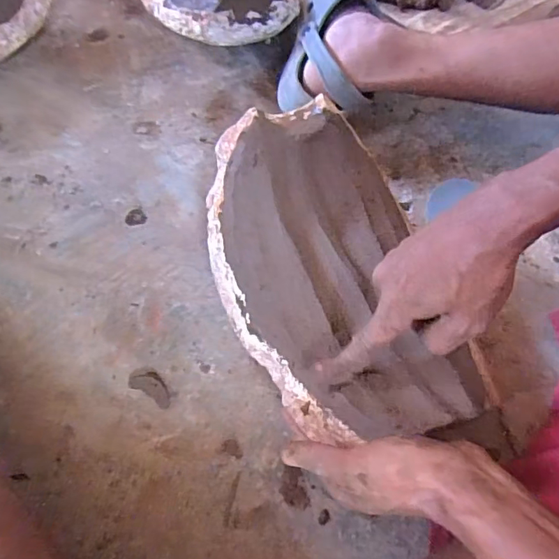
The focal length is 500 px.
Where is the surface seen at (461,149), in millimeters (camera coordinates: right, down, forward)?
(232, -167, 634)

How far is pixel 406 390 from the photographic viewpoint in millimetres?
370

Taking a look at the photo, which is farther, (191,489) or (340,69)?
(340,69)

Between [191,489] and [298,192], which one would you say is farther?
[298,192]

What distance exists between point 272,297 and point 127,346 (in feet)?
0.516

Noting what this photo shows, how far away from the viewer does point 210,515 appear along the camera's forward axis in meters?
0.407

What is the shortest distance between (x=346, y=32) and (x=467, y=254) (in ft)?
1.235

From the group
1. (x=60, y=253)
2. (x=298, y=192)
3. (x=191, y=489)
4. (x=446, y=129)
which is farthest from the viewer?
(x=446, y=129)

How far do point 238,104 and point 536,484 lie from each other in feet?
1.767

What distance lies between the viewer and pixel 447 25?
2.504ft

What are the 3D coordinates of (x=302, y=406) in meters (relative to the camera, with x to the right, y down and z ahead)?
(0.018, 0.101, 0.393)

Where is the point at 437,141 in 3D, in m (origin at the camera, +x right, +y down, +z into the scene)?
(0.204, -0.178, 0.639)

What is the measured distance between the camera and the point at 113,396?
451mm

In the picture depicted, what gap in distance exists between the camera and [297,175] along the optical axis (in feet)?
1.518

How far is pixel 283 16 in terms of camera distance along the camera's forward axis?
0.629 meters

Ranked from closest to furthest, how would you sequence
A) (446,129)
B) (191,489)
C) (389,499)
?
(389,499) < (191,489) < (446,129)

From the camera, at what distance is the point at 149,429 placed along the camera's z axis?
0.438m

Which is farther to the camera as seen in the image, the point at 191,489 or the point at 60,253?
the point at 60,253

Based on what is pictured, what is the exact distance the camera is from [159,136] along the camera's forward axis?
623mm

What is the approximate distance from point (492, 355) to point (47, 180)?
0.527m

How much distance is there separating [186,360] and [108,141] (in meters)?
0.310

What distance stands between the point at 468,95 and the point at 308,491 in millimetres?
456

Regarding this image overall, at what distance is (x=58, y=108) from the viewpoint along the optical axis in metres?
0.641
